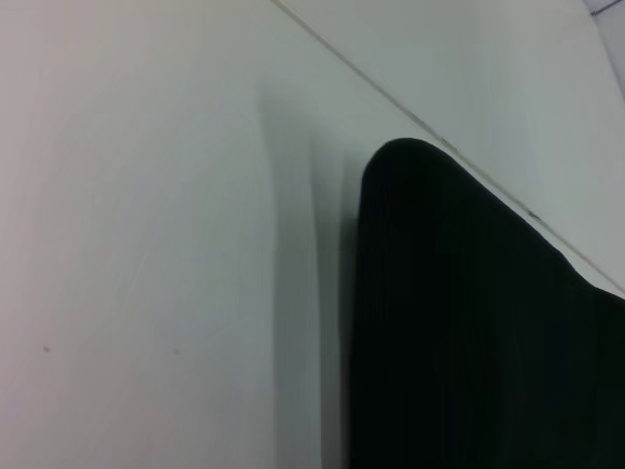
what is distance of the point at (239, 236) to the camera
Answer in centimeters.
20.9
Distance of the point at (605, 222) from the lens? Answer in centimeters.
56.7
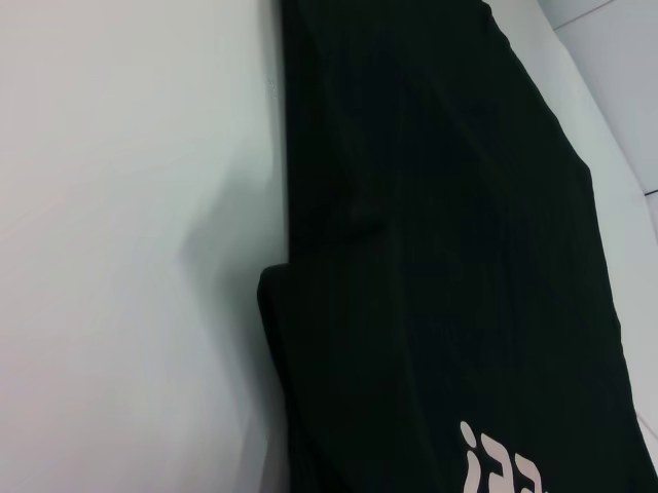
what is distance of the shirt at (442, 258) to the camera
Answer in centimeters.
35.0
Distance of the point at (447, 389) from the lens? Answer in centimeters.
30.5
